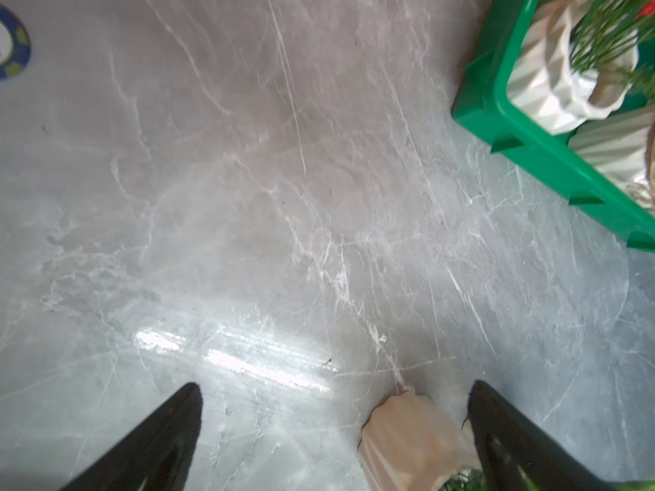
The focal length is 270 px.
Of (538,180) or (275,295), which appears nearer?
(275,295)

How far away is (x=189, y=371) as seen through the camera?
21.3 cm

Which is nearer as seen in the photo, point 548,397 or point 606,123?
point 606,123

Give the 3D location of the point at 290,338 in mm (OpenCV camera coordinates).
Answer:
(-30, 73, 232)

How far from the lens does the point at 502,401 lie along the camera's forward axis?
8.1 centimetres

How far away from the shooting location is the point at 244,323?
0.722ft

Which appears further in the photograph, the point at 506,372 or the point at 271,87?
the point at 506,372

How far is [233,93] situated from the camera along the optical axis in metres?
0.200

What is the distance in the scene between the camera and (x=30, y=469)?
19.2 cm

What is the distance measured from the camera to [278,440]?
23.9cm

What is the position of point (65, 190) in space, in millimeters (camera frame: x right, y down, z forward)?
(-165, -33, 180)

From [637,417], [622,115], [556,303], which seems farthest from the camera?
[637,417]

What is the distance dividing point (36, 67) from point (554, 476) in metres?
0.290

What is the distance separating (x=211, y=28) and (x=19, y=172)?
14.6 centimetres

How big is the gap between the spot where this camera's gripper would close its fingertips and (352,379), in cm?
17.2

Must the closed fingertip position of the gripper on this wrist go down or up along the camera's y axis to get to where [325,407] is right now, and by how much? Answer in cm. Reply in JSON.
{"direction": "down", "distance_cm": 8.7}

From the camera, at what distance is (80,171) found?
0.593ft

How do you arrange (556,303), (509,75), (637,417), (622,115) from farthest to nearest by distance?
(637,417), (556,303), (622,115), (509,75)

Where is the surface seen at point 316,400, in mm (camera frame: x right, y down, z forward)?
(-9, 128, 245)

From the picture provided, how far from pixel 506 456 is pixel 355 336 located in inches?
6.75

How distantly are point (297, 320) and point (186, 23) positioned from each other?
0.215m

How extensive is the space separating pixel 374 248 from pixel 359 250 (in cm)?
1.5

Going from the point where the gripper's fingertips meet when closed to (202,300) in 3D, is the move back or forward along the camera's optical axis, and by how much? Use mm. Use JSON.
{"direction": "forward", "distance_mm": 114}

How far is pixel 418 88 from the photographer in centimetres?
24.0

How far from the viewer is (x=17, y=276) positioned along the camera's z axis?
7.02 inches

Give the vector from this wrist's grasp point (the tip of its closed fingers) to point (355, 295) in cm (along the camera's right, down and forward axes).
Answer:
(2.2, -0.8, 14.9)

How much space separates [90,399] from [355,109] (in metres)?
0.278
